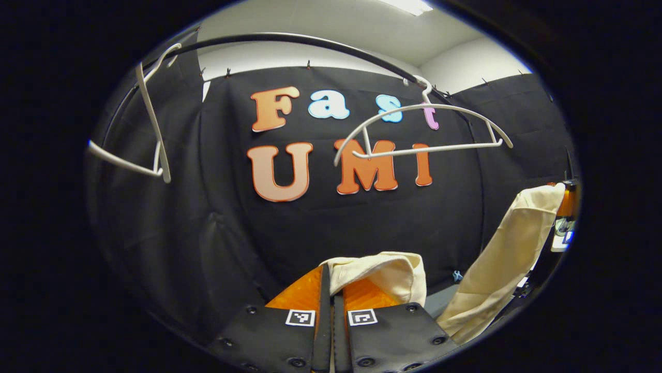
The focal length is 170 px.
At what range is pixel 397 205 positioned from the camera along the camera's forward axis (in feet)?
2.829

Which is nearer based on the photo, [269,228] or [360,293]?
[360,293]

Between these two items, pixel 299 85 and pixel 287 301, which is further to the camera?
pixel 299 85

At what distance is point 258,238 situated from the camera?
0.774m

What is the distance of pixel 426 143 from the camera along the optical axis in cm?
85.9

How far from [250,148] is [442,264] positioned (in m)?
1.507

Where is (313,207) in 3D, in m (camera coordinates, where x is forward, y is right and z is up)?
(0.813, -0.091, -0.111)

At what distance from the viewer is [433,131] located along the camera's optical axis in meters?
0.857

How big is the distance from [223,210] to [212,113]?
63.1 centimetres

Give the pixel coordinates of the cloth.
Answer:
(509,248)

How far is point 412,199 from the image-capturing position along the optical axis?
0.866 meters

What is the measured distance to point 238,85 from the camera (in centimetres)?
70.0

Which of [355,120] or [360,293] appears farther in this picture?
[355,120]

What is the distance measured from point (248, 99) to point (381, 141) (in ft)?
2.612

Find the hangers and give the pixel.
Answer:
(155, 119)

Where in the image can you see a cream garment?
(385, 272)

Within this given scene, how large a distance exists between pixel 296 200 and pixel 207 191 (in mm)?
465

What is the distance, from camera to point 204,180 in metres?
0.648

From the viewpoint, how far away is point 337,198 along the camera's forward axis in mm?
833

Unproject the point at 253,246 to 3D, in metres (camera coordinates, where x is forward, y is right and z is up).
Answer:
(0.770, -0.421, -0.357)
